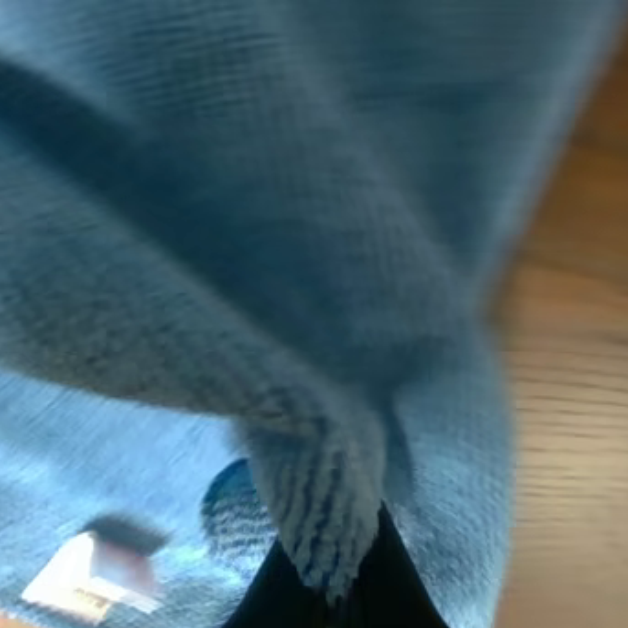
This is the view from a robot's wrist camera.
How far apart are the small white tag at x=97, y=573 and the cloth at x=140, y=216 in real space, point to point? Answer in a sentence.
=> A string stretched from the small white tag at x=97, y=573 to the cloth at x=140, y=216 would measure 8.9cm.
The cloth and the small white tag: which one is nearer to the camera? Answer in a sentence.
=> Between the cloth and the small white tag, the one closer to the camera is the cloth.
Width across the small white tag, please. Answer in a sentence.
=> The real-world width of the small white tag is close to 2.8cm.
